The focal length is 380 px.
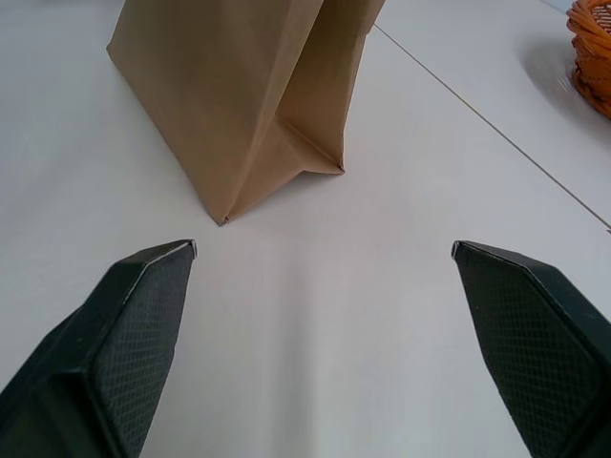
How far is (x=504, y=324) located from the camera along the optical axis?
0.077 m

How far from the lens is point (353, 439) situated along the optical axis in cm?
16.6

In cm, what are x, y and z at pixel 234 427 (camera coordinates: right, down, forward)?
(-2.8, 8.5, 15.9)

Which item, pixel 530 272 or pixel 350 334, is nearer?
pixel 530 272

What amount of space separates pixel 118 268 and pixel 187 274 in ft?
0.093

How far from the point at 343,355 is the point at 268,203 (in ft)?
0.331

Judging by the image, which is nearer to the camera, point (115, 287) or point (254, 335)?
point (115, 287)

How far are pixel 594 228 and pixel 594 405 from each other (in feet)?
0.967

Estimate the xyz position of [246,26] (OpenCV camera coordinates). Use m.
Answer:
(-0.023, -0.088, 0.163)

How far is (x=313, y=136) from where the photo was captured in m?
0.249

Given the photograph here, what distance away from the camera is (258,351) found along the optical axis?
184 millimetres

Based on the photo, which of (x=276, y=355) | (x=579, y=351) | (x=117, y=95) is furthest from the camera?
(x=117, y=95)

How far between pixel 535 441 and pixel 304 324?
0.136 m

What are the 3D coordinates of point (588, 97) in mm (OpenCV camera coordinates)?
(317, -144, 412)

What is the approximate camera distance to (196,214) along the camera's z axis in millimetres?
222

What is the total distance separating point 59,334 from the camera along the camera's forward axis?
0.194ft

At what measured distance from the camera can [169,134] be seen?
0.777ft

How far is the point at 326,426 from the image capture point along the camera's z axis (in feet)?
0.552

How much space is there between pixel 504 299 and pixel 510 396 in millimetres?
19

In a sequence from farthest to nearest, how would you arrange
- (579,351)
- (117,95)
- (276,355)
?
(117,95), (276,355), (579,351)

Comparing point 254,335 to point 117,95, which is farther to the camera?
point 117,95

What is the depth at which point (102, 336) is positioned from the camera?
0.188 feet

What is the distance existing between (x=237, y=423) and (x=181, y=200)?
0.417ft
